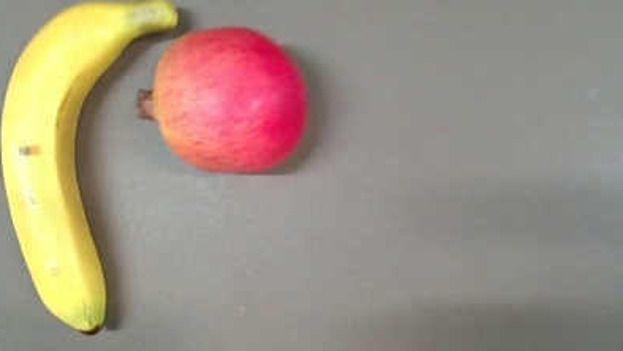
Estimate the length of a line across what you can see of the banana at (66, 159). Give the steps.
True span ≈ 15.8 cm
Endpoints: (36, 286), (105, 2)
Apparent span = √((105 - 36)² + (286 - 2)²) = 292 px
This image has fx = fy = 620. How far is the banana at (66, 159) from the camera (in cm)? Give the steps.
Distance = focal length · true span / apparent span = 620 · 15.8 / 292 = 33.5 cm
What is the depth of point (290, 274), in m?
0.359
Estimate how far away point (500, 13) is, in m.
0.338
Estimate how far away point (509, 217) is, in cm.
34.6
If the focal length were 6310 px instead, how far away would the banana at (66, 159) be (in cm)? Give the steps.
Distance = focal length · true span / apparent span = 6310 · 15.8 / 292 = 341.4 cm
